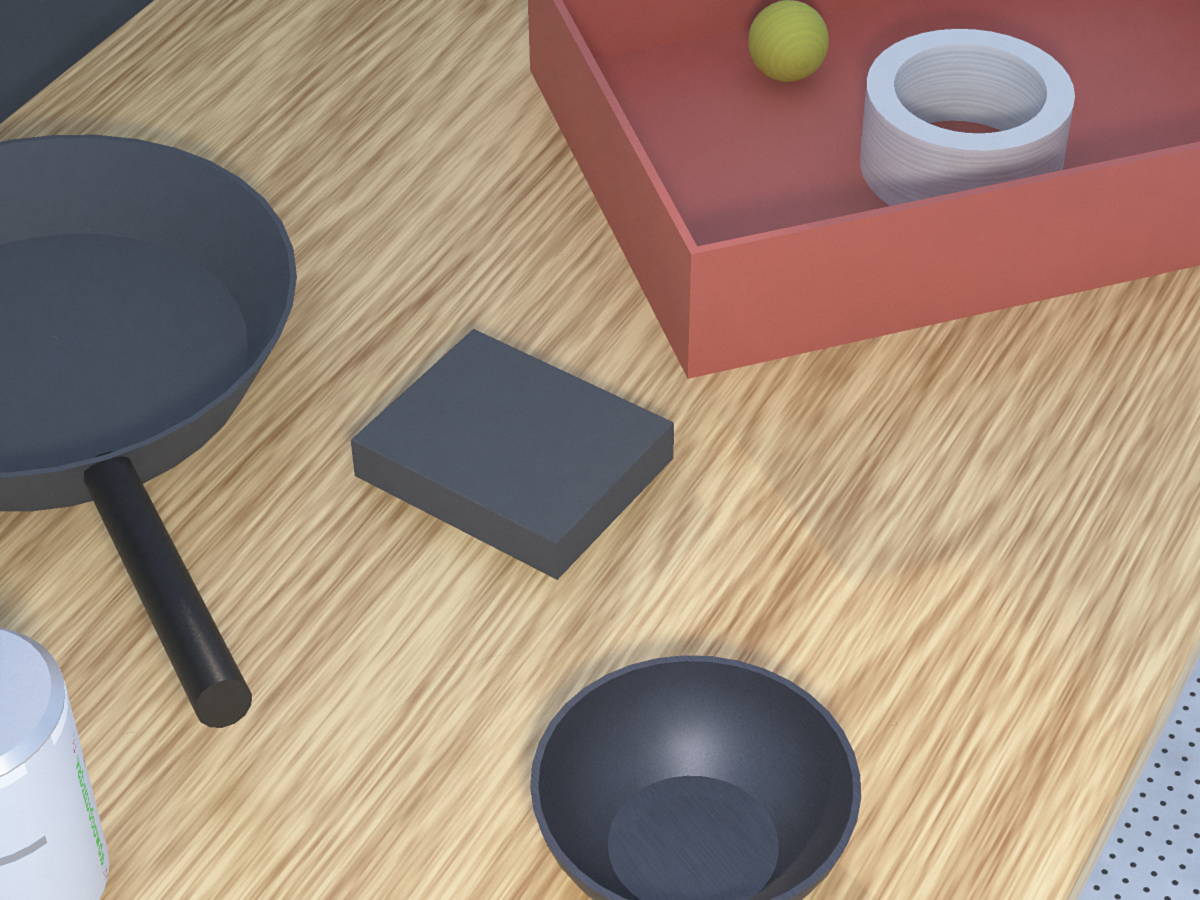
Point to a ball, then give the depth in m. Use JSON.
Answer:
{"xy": [788, 41], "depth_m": 1.217}

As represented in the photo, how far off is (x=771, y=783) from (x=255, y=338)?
1.131 ft

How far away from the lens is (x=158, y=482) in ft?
3.405

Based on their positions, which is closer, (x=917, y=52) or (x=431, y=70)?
(x=917, y=52)

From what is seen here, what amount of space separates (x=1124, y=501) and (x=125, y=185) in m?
0.505

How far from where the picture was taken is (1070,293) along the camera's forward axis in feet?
3.693

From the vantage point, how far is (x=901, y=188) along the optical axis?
115.8cm

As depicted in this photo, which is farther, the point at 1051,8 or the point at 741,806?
the point at 1051,8

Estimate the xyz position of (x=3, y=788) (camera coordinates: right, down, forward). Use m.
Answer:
(-0.203, 0.115, 0.793)

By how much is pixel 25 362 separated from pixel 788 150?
401 millimetres

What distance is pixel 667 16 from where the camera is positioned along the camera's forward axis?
1260 millimetres

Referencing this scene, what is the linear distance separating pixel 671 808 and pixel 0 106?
25.67 inches

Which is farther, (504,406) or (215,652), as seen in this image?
(504,406)

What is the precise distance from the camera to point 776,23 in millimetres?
1219

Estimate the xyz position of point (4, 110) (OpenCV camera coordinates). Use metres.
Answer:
(-0.340, -0.194, 1.328)

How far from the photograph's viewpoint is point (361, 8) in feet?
4.283

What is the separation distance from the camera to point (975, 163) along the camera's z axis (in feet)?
3.708

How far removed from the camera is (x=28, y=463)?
1.041m
